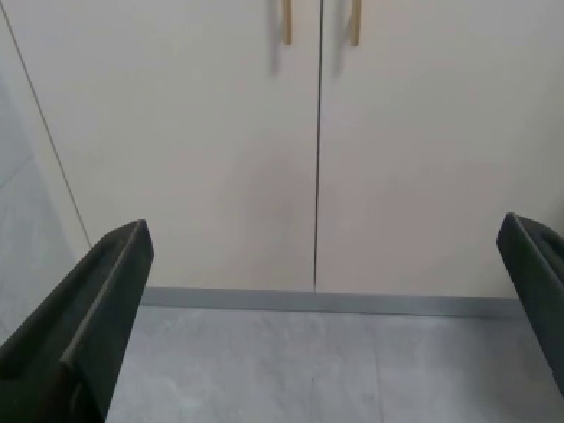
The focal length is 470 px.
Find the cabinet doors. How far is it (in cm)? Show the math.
Position in the image: (307, 120)
Edge pixels: (52, 139), (316, 139)
Size in pixels = 316 - 52 = 264 px
Actual size ≈ 38.5 cm
Depth = focal length · actual size / size in pixels = 470 · 38.5 / 264 = 68.5 cm
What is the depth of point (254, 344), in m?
0.921
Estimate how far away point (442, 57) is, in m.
0.578
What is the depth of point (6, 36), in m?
0.579
